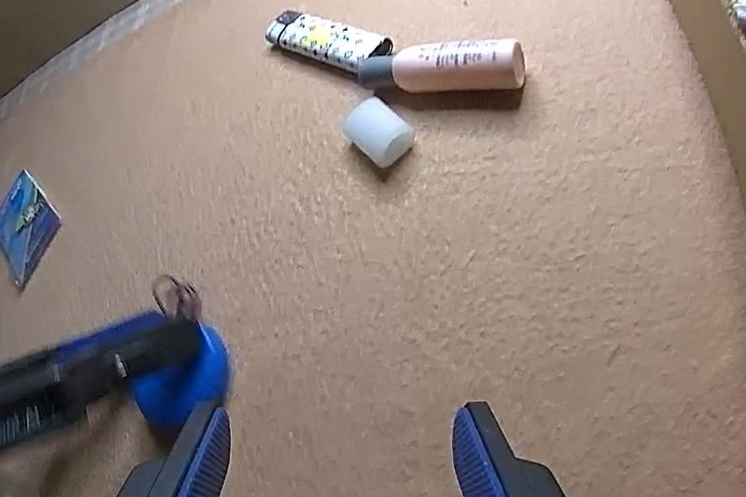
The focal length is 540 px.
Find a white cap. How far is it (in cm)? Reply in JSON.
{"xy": [378, 132], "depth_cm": 21.6}
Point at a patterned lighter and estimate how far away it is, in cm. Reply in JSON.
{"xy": [328, 40], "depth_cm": 25.4}
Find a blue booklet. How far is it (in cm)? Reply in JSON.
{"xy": [27, 229], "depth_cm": 35.5}
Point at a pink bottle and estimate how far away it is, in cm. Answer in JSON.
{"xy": [455, 67], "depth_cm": 20.4}
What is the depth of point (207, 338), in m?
0.224
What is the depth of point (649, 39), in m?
0.183
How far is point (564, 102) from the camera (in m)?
0.193
